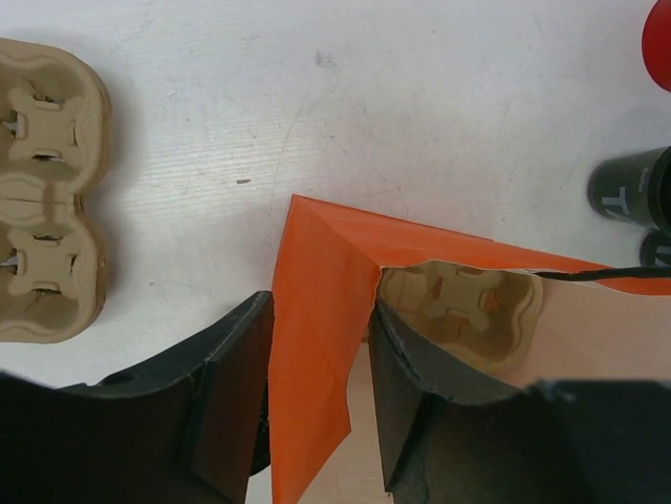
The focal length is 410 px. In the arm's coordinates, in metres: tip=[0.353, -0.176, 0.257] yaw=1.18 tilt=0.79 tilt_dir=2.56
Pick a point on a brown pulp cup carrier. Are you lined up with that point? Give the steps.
Brown pulp cup carrier: pixel (55, 102)
Spot straight below the gripper: (282, 246)
Offset right in the image ≈ -0.178 m
Offset up in the image ≈ 0.116 m
Image right, in the arm's axes = (cos(yaw), sin(yaw)) = (cos(1.18), sin(1.18)) = (0.381, 0.925)
Image up, in the arm's axes = (-sin(yaw), cos(yaw)) = (-0.925, 0.381)
Move = offset right × image right + offset up × image up = -0.178 × (0.381, 0.925) + 0.116 × (-0.925, 0.381) = (-0.175, -0.120) m
Target = tip + move = (0.353, -0.176) + (-0.175, -0.120) = (0.178, -0.296) m
Distance to move = √((-0.175)² + (-0.120)²) = 0.212 m
Lined up (within 0.02 m)? 0.212 ≥ 0.02, so no
